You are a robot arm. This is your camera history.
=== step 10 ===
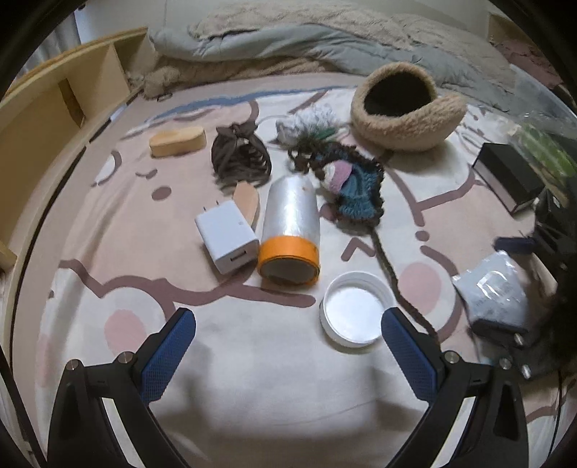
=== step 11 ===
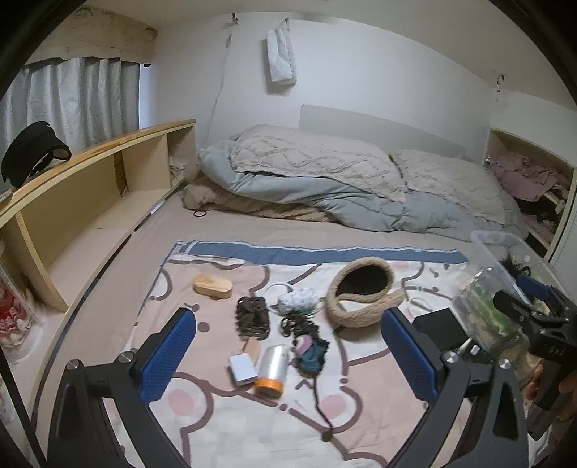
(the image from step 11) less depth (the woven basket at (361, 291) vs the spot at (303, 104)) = woven basket at (361, 291)
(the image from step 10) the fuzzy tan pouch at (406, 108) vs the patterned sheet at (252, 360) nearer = patterned sheet
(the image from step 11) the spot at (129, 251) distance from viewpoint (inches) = 20.1
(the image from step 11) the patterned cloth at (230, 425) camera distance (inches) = 8.6
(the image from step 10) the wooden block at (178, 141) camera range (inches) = 9.9
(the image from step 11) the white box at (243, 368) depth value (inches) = 11.2
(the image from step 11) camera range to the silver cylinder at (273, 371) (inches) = 11.2
